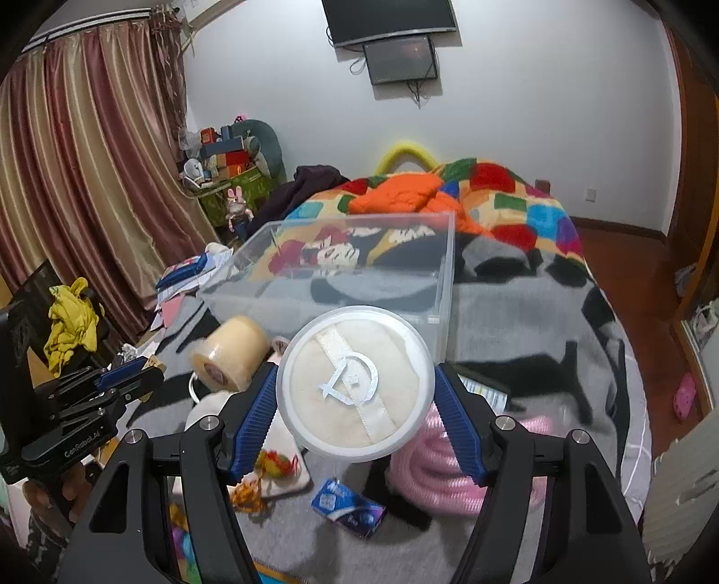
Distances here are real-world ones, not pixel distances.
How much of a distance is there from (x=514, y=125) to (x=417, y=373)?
1.814 m

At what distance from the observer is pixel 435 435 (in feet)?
0.482

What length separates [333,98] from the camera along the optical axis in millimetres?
1441

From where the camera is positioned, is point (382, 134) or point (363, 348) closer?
point (363, 348)

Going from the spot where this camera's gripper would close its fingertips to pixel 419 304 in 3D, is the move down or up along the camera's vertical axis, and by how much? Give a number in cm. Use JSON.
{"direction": "up", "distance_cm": 3.0}

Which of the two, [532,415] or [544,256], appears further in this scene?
[544,256]

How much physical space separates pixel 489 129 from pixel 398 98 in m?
0.584

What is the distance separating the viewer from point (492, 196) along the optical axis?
0.700 m

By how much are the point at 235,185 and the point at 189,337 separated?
1535 millimetres

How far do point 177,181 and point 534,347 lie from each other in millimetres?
2179

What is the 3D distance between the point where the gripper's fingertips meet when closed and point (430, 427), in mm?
62

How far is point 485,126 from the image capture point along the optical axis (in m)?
1.301

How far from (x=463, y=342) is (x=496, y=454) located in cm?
20.0

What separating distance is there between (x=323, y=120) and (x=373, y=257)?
5.463 feet

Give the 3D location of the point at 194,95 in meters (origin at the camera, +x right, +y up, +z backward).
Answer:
(-1.304, 1.667, -1.532)

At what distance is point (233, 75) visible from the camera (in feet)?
4.603

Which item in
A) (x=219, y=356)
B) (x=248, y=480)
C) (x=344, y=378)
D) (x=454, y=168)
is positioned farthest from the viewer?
(x=454, y=168)

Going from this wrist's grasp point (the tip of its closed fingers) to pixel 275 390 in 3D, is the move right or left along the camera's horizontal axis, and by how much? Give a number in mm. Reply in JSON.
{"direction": "left", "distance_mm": 32}

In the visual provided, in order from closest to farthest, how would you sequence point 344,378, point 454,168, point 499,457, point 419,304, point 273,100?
1. point 499,457
2. point 344,378
3. point 419,304
4. point 454,168
5. point 273,100

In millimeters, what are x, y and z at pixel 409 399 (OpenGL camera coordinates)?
(20, -37, -95)

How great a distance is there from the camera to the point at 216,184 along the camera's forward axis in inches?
61.94

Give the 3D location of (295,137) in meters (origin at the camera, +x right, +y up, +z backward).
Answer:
(-0.406, 1.123, -1.681)

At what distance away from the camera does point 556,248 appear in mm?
491

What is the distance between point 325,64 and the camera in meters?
1.283

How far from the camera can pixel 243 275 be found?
13.23 inches

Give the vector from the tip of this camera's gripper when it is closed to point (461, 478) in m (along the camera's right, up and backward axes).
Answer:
(0.068, -0.079, -0.012)

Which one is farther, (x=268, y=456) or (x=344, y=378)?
(x=268, y=456)
